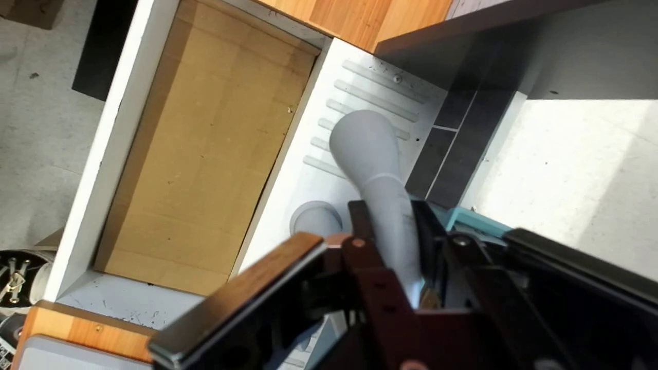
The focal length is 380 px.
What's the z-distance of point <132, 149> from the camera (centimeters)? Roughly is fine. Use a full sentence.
The camera is separated from point <132, 149> by 41cm.
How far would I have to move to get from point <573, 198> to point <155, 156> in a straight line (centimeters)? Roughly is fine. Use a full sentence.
Point <573, 198> and point <155, 156> are 115cm apart.
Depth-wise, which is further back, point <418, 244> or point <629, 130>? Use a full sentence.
For point <418, 244> versus point <629, 130>, the deeper object is point <629, 130>.
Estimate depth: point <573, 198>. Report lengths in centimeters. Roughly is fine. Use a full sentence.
The distance between the lens and point <573, 198> is 112cm.
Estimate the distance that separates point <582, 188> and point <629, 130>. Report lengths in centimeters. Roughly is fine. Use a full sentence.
A straight line from point <582, 188> to point <629, 130> would be 21cm long.
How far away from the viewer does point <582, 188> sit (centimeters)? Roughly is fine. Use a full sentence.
From the look of it, point <582, 188> is 111cm from the camera.
